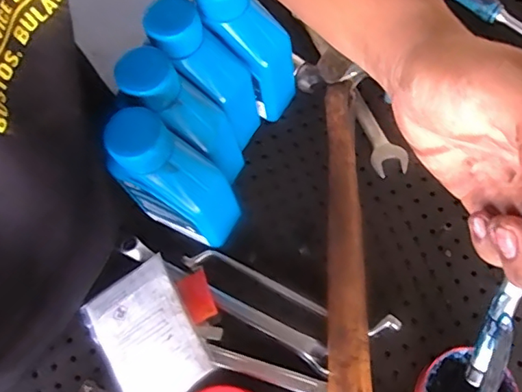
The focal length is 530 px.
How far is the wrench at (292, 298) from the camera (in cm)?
43.5
